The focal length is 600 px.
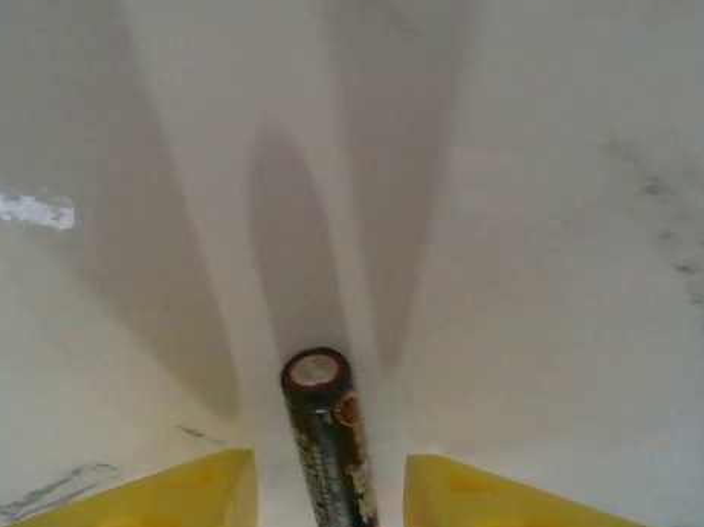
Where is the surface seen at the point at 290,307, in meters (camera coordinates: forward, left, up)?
(0.083, 0.008, -0.006)

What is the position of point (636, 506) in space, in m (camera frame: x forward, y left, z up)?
(0.115, -0.053, -0.045)

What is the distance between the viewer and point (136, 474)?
9.5 centimetres

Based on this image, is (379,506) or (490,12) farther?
(379,506)

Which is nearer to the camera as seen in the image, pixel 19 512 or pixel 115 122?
pixel 115 122

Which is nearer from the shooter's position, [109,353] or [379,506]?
[109,353]

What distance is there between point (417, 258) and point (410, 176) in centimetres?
1.2

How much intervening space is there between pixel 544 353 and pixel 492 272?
0.018m

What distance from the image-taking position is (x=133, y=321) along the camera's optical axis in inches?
3.19

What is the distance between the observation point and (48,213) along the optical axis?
0.072m

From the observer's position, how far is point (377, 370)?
0.091 metres

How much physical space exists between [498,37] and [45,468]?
0.294 ft

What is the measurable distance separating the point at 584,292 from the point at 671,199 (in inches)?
0.68

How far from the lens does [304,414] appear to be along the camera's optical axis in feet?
0.268

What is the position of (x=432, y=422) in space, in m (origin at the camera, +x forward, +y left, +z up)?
(0.097, -0.013, -0.025)

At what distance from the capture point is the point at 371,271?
8.2cm

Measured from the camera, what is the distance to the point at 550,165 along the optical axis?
78 mm

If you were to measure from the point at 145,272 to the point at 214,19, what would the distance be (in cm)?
3.3

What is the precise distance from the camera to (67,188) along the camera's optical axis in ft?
0.232

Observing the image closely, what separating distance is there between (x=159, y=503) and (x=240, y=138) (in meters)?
0.045

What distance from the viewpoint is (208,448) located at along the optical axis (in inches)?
3.70
